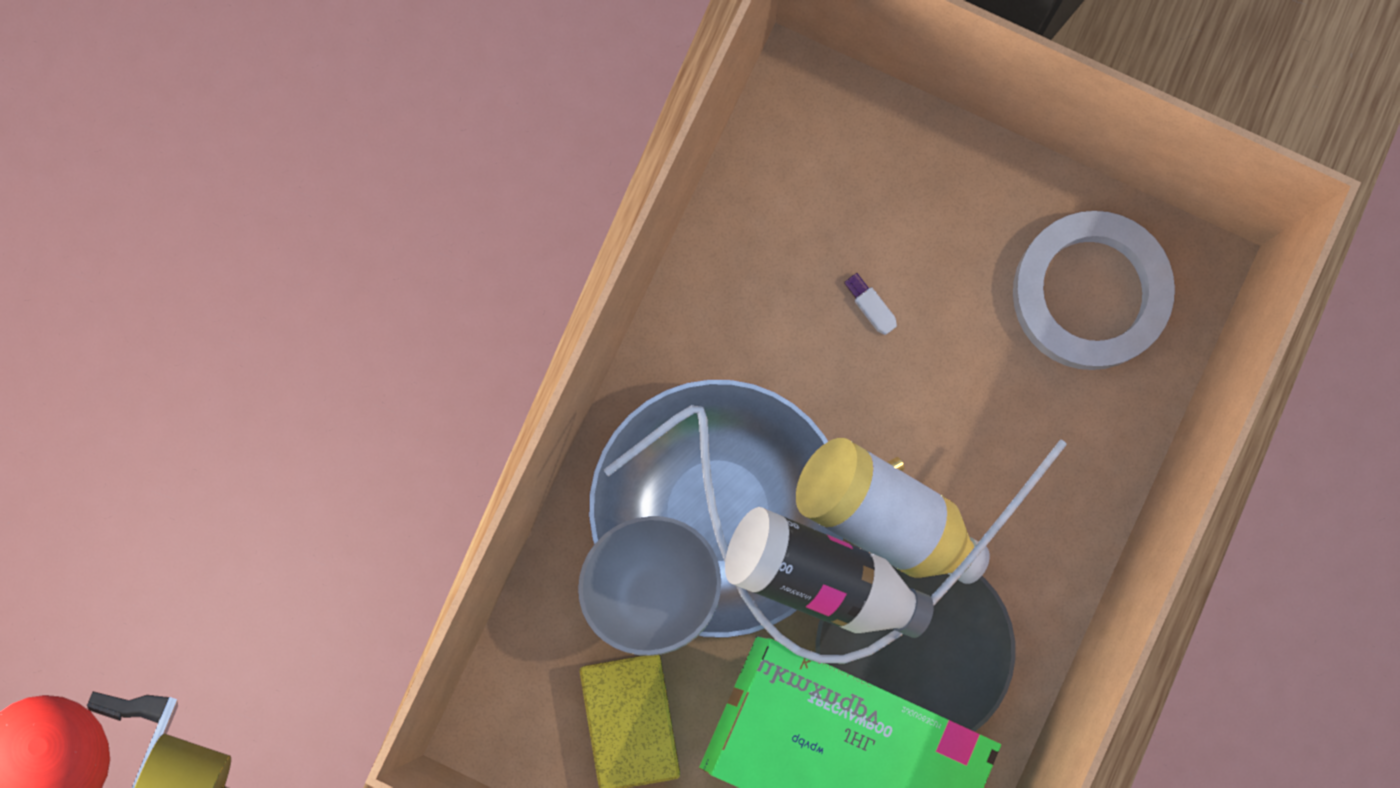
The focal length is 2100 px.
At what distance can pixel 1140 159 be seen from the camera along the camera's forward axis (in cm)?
146.4

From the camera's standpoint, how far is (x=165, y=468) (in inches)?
92.38

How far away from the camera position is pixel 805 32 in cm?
153.9

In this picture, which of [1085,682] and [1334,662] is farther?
[1334,662]

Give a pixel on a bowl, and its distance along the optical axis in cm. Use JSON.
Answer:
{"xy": [650, 585], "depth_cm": 145.4}

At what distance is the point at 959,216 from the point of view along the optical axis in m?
1.53

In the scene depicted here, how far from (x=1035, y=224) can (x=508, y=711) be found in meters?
0.52

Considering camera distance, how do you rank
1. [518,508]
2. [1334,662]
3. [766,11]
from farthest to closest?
[1334,662], [766,11], [518,508]

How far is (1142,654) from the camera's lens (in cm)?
128.7

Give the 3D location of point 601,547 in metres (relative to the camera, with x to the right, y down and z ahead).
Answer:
(-0.068, 0.106, 1.445)

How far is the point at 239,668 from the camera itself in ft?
7.62

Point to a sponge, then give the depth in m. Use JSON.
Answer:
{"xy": [630, 722], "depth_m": 1.469}

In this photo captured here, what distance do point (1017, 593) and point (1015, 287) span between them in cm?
22.0

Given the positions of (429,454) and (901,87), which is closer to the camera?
(901,87)

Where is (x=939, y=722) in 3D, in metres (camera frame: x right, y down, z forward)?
(0.161, 0.221, 1.415)

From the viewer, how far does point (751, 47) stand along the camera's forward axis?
1.47 meters

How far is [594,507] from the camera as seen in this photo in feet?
4.81

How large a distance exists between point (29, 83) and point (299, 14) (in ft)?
1.04

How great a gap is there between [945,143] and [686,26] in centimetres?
90.8
